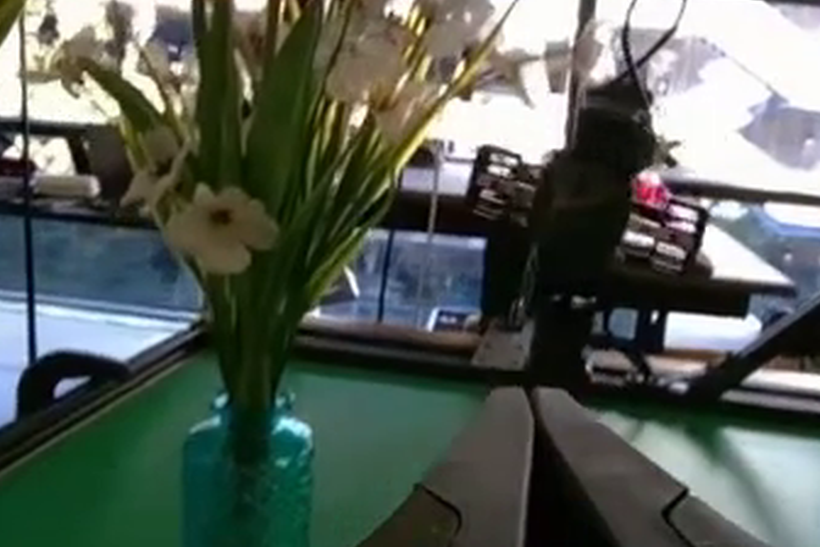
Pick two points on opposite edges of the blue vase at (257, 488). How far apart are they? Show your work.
True span ≈ 5.3 cm
Endpoints: (184, 488), (311, 488)
Span in the image = 311 − 184 = 127 px
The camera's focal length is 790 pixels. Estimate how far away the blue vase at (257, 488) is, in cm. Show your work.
Depth = focal length × true span / span in the image = 790 × 5.3 / 127 = 33.0 cm
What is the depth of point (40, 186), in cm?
224.8
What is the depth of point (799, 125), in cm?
315.6
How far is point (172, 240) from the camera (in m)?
0.27
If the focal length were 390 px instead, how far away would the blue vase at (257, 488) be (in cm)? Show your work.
Depth = focal length × true span / span in the image = 390 × 5.3 / 127 = 16.3 cm
